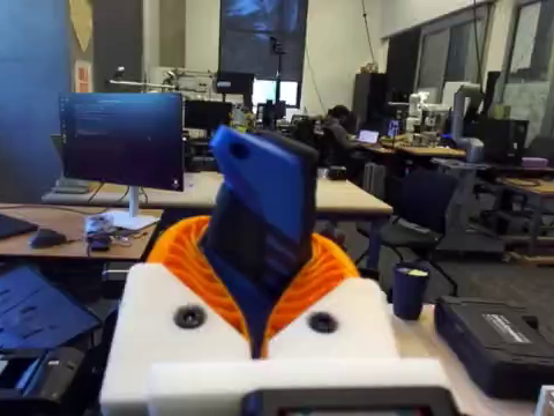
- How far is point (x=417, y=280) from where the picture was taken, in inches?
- 33.7in.
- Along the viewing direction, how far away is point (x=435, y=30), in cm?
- 639.2cm.
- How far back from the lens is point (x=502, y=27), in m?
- 5.565m.
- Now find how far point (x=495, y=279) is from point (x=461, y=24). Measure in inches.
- 161.9in.
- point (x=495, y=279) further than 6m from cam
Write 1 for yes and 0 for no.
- 0
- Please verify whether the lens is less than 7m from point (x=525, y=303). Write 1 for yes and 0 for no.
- 1
